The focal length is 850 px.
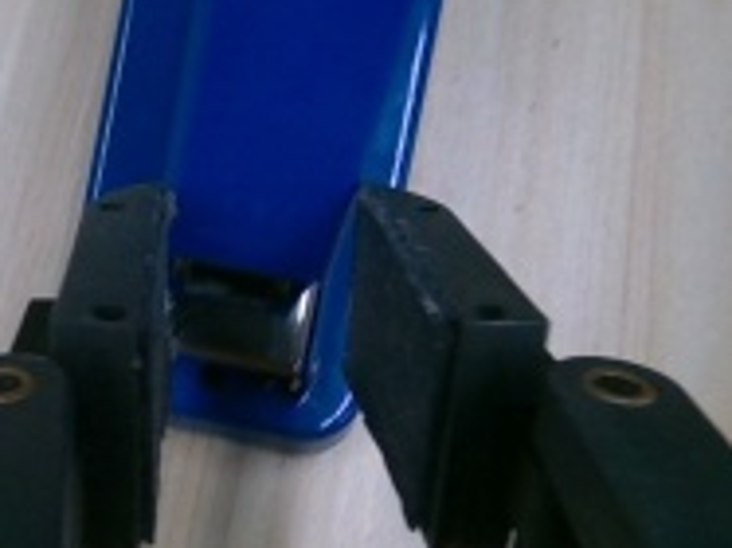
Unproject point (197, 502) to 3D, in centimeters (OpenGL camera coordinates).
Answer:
(-2.7, -3.6, -13.3)

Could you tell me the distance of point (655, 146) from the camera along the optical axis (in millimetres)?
170

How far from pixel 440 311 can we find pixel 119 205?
0.04 m

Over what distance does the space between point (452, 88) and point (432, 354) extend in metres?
0.09

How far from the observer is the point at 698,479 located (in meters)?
0.07

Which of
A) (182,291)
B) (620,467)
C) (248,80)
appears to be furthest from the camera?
(182,291)

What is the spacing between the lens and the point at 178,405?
0.13m

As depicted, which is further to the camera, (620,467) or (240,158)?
(240,158)

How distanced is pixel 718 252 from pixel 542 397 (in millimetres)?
99

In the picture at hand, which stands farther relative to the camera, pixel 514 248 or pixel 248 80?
pixel 514 248

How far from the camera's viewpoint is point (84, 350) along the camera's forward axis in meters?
0.07

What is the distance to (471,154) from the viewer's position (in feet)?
0.53

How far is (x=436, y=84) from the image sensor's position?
0.533 feet

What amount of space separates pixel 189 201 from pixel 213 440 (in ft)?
0.17

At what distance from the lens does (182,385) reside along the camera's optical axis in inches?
5.00

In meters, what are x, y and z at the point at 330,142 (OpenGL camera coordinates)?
(-0.004, 0.015, -0.095)

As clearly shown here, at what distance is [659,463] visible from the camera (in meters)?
0.07

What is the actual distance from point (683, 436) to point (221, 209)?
5.3 centimetres

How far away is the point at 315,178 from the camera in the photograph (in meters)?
0.10

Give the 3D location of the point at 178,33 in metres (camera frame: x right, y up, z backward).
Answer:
(-0.032, 0.041, -0.140)

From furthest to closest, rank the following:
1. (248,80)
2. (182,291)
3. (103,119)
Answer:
(103,119)
(182,291)
(248,80)

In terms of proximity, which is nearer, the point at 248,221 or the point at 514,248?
the point at 248,221
